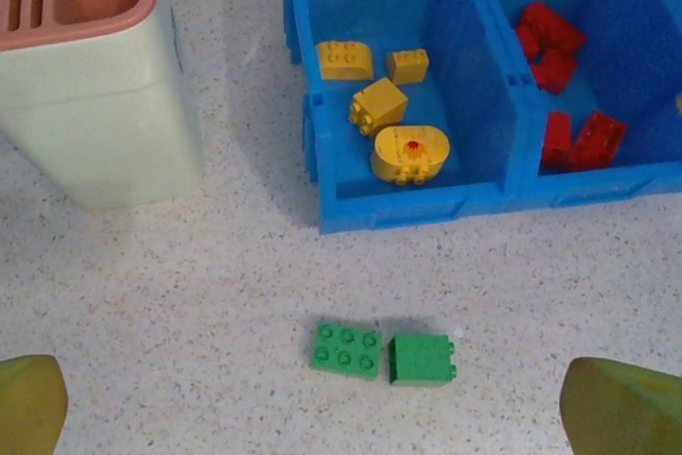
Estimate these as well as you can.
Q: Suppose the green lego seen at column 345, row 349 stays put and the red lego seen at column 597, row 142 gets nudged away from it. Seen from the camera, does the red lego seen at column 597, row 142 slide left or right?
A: Right.
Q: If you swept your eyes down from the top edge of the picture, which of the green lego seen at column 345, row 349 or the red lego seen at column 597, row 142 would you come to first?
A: The red lego.
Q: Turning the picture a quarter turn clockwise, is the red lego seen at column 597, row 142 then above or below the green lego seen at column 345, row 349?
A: Below.
